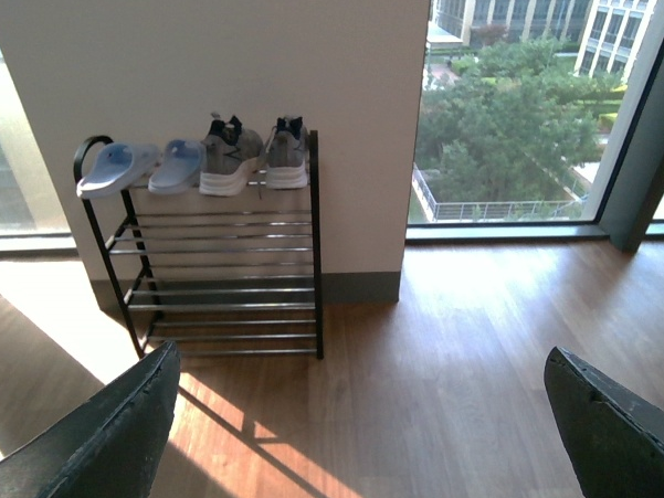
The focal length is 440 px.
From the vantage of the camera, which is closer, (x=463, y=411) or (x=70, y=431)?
(x=70, y=431)

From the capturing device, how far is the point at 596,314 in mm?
1291

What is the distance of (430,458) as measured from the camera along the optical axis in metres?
0.896

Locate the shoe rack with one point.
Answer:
(222,266)

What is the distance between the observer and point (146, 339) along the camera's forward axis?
1.160m

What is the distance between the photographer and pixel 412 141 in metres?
1.053

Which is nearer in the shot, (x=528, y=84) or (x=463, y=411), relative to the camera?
(x=463, y=411)

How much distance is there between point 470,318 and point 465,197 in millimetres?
521

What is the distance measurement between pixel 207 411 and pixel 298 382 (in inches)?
8.74

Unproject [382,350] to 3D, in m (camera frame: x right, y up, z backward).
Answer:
(0.134, -0.270, -1.164)

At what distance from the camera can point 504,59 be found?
4.501 ft

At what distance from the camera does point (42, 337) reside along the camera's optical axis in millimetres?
1204

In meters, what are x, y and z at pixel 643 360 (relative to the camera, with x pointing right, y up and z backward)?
(0.802, -0.288, -1.124)

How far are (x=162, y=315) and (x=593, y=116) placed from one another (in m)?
1.516

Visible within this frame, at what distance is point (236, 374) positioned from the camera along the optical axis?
1079 mm

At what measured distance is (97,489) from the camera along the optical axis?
0.226ft

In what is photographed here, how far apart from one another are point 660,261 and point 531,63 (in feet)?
2.748

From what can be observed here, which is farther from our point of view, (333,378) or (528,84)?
(528,84)
